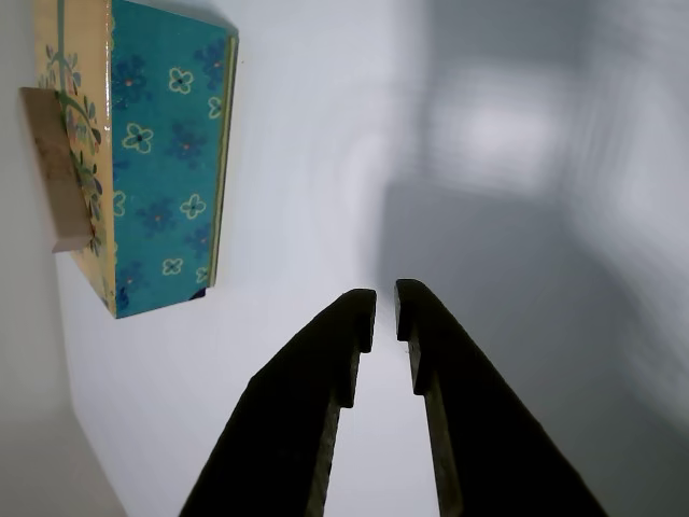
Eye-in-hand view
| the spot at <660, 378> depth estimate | 137 mm |
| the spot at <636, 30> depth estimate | 128 mm |
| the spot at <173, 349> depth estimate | 300 mm |
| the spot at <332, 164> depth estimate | 205 mm |
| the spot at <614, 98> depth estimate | 137 mm |
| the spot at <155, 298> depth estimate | 236 mm |
